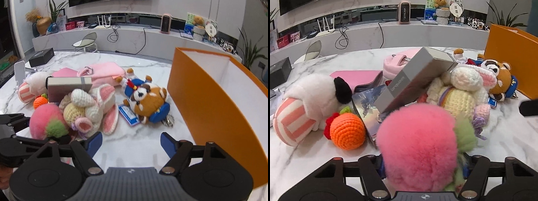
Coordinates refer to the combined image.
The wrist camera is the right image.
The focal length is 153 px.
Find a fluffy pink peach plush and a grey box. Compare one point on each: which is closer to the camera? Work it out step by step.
Fluffy pink peach plush: pixel (416, 146), depth ≈ 10.1 cm
Grey box: pixel (416, 79), depth ≈ 13.1 cm
Depths: 10.1 < 13.1
Closer to the camera: fluffy pink peach plush
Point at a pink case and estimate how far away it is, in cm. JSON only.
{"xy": [357, 77], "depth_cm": 24.6}
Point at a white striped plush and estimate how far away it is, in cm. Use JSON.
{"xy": [308, 104], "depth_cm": 13.9}
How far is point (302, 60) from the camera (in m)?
0.92
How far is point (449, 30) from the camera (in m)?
1.38
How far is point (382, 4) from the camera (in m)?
1.21
